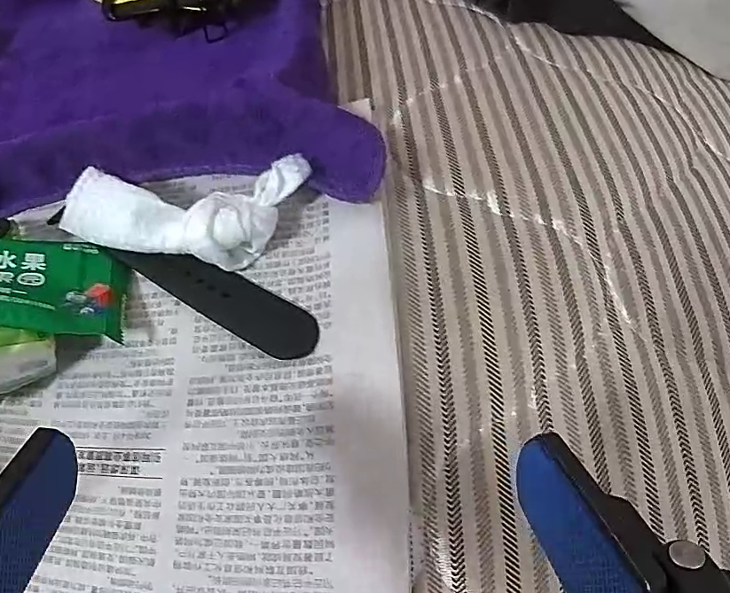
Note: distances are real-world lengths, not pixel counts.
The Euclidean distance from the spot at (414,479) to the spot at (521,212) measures 10.8 centimeters.
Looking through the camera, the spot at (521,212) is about 20.4 centimeters away.
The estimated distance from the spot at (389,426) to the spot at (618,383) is 7.9 centimeters.
